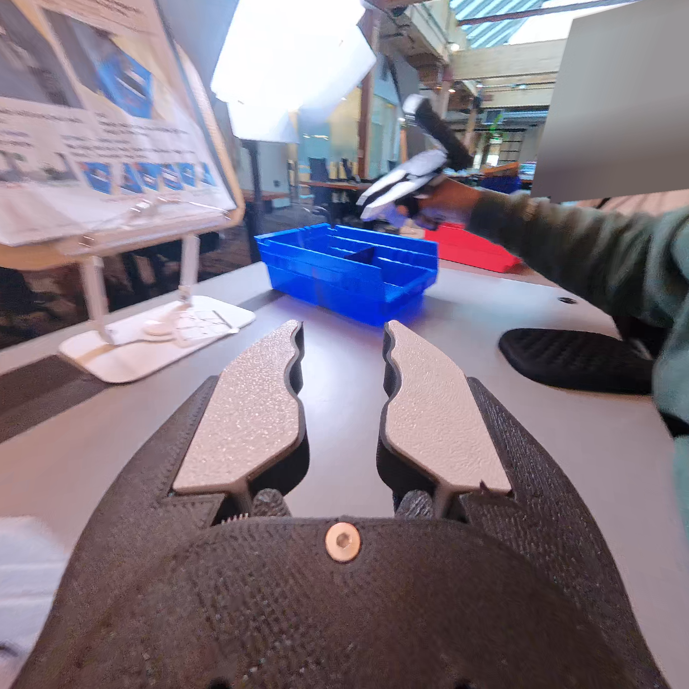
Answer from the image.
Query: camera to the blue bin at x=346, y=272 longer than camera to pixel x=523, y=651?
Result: yes
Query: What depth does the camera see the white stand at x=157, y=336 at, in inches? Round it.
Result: I'd say 16 in.
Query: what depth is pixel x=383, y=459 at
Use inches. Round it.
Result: Approximately 3 in.
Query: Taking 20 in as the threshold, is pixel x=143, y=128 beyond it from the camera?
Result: no
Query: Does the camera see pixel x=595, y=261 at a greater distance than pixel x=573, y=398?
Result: yes
